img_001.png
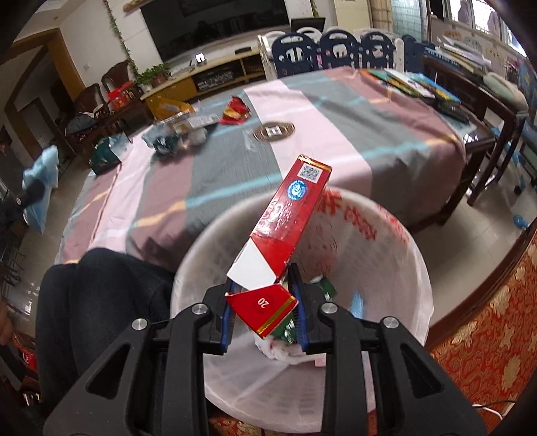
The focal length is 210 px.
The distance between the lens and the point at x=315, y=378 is 0.22 meters.
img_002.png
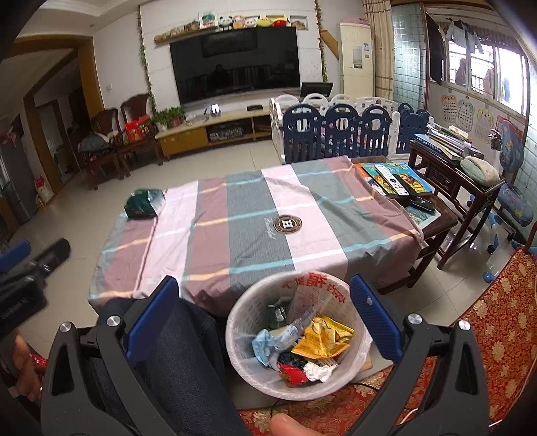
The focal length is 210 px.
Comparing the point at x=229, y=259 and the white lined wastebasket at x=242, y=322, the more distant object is the point at x=229, y=259.
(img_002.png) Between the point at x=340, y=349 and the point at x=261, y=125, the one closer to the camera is the point at x=340, y=349.
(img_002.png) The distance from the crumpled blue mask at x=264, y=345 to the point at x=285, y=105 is 2.13 meters.
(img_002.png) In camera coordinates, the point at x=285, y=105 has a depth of 1.93 meters.
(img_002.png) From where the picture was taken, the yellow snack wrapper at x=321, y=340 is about 0.39 meters away.
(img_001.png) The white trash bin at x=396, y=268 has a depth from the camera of 0.20 meters.
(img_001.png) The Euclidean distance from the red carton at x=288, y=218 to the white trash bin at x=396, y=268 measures 0.19 meters.
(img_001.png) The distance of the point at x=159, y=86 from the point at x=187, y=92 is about 0.38 meters.
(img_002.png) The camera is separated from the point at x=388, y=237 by 0.50 meters.
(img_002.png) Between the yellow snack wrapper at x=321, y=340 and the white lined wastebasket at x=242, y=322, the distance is 0.18 meters.
